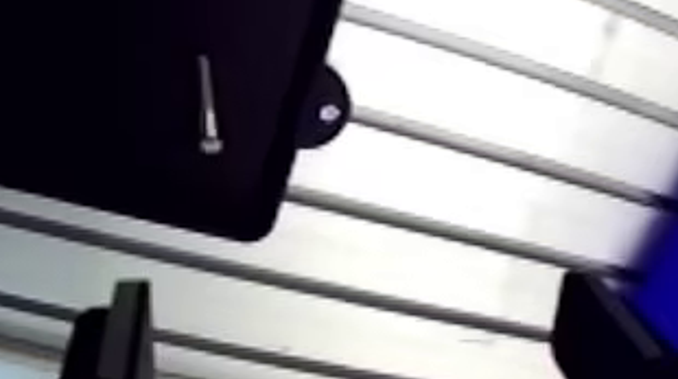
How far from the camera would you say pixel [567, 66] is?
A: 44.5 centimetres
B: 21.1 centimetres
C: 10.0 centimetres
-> A
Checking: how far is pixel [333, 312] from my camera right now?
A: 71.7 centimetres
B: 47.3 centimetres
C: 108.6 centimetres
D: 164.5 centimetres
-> B
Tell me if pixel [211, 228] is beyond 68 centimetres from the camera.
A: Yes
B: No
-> B
